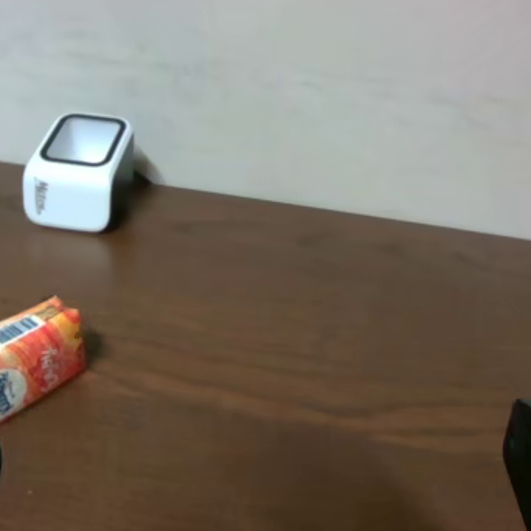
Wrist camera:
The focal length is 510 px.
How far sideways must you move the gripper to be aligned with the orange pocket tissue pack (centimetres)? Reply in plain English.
For the fingers to line up with the orange pocket tissue pack, the hand should shift 12.8cm to the left.
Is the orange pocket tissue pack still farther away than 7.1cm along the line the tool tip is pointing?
yes
